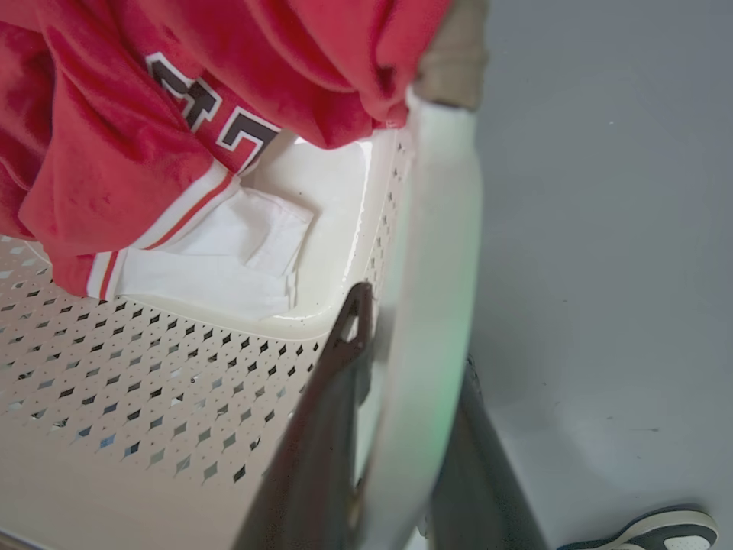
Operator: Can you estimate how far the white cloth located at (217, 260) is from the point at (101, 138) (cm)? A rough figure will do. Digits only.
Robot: 9
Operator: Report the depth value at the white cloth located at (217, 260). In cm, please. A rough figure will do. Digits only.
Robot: 25
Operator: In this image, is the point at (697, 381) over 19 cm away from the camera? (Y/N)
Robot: Y
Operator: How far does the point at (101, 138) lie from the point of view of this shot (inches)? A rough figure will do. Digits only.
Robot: 7
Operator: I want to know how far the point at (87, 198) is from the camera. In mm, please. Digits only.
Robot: 193
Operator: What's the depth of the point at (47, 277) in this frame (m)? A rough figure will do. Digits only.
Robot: 0.27
